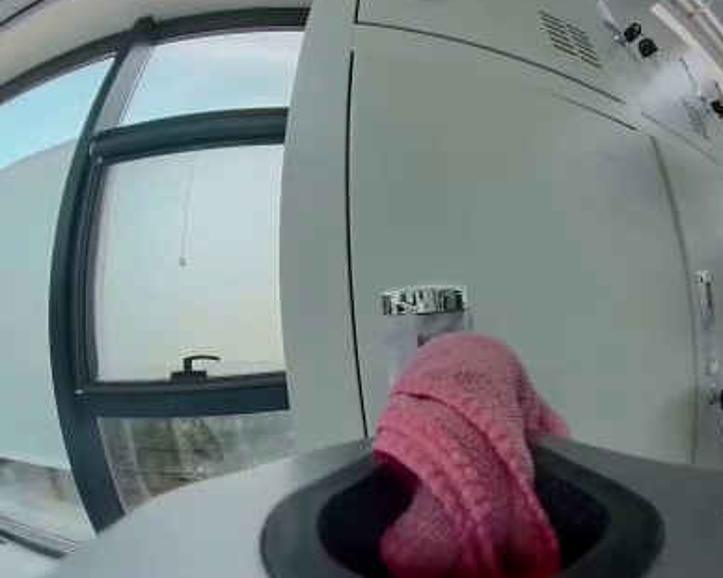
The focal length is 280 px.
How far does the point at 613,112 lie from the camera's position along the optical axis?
0.534 ft

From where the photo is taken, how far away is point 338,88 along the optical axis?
0.143m

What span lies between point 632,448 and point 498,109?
0.858 feet

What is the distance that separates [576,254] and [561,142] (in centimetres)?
8.5

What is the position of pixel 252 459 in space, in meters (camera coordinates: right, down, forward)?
(-0.358, 0.507, 0.803)

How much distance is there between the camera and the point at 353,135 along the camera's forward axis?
13.9 cm

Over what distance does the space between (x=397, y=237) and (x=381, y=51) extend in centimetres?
12.6

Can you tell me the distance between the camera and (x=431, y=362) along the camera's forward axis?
0.093 m

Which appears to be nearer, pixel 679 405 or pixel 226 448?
pixel 679 405

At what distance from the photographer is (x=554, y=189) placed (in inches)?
5.64

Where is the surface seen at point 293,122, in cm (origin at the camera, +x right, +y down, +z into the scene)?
(-3.8, -8.4, 13.8)

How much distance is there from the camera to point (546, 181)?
0.144 meters

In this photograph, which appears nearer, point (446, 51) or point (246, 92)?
point (446, 51)

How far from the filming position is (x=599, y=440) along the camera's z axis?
0.122 m

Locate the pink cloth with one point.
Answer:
(459,485)

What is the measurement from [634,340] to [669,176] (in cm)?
19.4

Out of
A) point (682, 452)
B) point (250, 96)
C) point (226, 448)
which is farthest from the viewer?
point (250, 96)

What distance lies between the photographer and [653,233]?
5.76 inches
